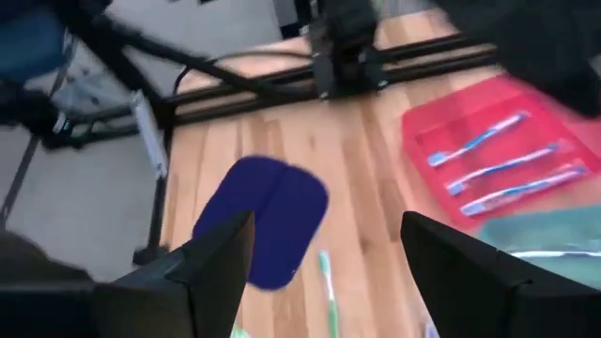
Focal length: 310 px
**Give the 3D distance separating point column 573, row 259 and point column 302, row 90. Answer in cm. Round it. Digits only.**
47

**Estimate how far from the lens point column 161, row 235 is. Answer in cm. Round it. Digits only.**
50

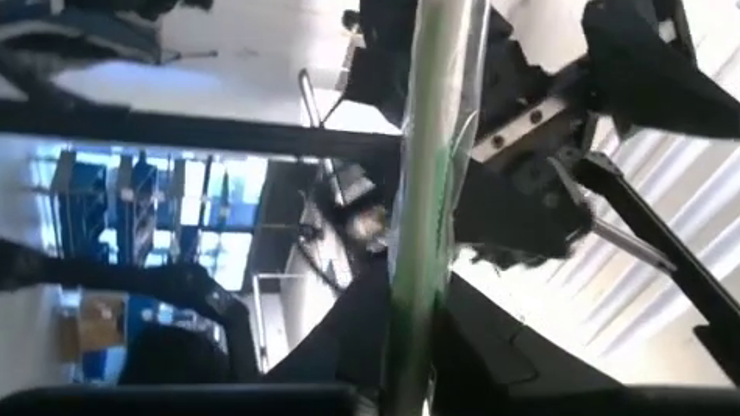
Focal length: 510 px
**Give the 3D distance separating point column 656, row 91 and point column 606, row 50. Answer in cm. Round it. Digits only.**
3

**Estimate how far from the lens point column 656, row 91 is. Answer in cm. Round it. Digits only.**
18

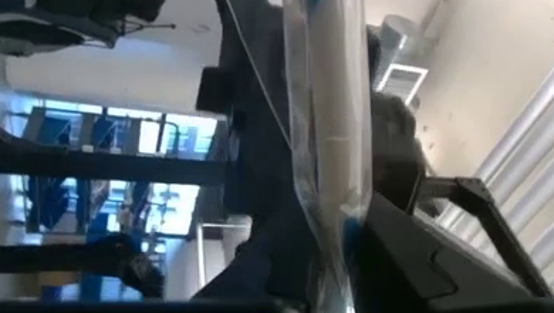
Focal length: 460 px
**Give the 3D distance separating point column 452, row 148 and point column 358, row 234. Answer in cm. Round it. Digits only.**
299

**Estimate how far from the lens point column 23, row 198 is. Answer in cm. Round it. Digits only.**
512

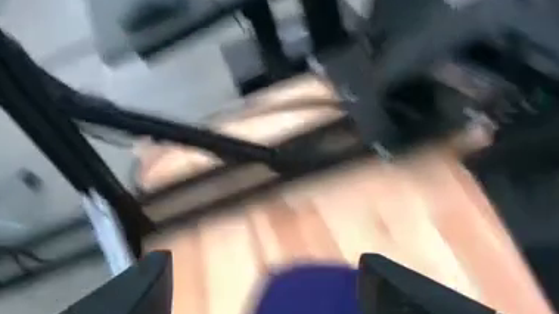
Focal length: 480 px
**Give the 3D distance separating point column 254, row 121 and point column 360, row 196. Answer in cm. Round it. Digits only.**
19

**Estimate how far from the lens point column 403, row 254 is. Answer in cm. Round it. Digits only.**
49

